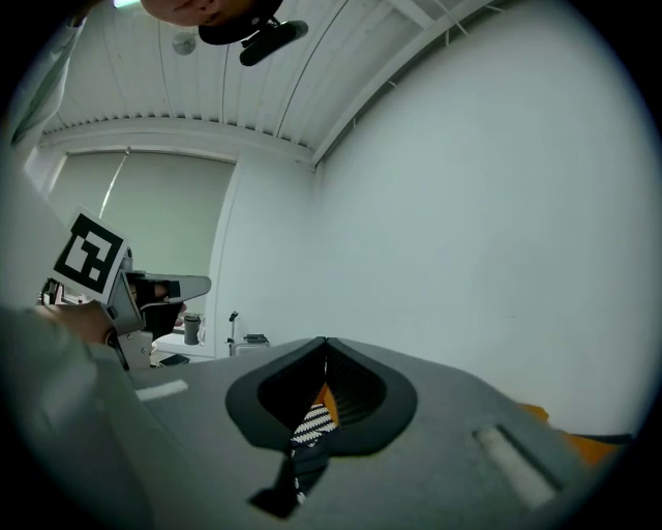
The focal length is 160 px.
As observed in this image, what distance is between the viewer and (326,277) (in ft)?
4.547

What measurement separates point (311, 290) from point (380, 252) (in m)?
0.939

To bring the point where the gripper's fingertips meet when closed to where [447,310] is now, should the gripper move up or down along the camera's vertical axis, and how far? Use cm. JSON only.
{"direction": "down", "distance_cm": 12.6}

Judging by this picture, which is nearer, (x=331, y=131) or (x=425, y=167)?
(x=425, y=167)

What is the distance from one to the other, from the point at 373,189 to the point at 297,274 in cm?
114.2

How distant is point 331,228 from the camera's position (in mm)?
1415

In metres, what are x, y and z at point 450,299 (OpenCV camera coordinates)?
(0.467, 0.137, 0.512)

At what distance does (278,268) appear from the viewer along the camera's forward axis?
1589 millimetres

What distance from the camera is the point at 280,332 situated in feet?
5.052

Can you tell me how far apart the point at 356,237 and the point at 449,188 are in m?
0.658

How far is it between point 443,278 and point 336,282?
2.647 feet

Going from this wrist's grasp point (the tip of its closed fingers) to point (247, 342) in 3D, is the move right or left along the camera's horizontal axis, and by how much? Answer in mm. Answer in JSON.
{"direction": "left", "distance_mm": 703}

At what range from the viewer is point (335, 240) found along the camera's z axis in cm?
132.2

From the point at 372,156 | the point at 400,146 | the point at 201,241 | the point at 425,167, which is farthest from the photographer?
the point at 201,241

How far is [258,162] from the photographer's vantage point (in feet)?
5.006

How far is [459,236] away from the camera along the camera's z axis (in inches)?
19.81

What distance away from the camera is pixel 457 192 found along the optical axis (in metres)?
0.508

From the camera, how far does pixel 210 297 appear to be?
1238 mm

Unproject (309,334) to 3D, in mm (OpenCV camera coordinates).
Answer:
(-215, 743, 1559)

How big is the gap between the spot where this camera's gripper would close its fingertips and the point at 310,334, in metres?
1.592

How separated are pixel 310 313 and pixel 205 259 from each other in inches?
49.04

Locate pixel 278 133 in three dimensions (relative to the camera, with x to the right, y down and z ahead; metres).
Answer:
(-0.617, -1.579, 1.499)

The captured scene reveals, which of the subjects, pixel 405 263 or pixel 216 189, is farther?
pixel 216 189

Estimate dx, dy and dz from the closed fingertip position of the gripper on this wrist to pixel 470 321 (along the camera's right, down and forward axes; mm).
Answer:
(508, 151, 324)

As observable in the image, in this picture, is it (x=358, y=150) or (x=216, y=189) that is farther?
(x=216, y=189)

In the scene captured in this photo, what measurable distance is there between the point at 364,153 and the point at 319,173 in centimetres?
86.3

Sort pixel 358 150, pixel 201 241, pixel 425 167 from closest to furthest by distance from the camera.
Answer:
pixel 425 167, pixel 358 150, pixel 201 241
